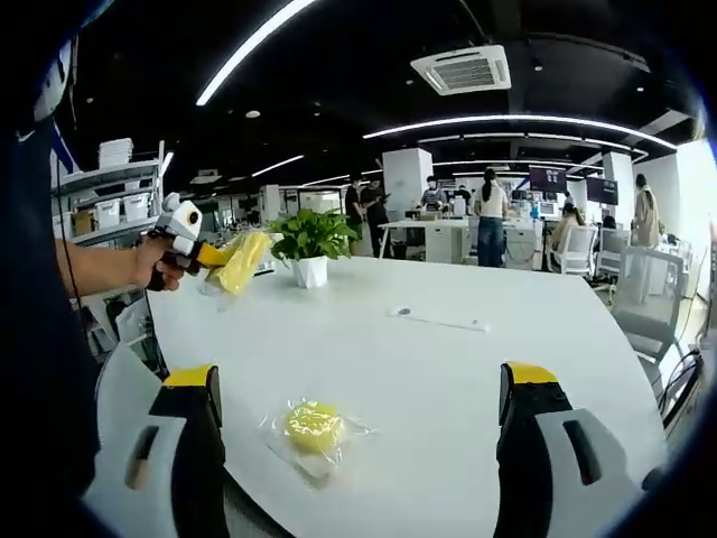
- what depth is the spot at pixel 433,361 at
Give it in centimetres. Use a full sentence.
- The depth of the spot at pixel 433,361 is 45.3 centimetres.
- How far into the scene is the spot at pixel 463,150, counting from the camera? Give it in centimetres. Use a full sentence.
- Along the camera's viewing axis, the spot at pixel 463,150 is 527.7 centimetres out.
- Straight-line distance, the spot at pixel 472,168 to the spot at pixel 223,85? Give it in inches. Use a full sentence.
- A straight line from the spot at pixel 472,168 to the spot at pixel 223,85 would be 236.2 inches long.
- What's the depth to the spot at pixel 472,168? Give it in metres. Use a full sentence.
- The depth of the spot at pixel 472,168 is 5.560 metres.
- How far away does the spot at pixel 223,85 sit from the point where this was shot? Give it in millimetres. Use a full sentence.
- Along the camera's viewing axis, the spot at pixel 223,85 is 1932 millimetres out.
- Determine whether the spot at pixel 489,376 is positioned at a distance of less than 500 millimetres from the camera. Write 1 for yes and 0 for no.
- 1
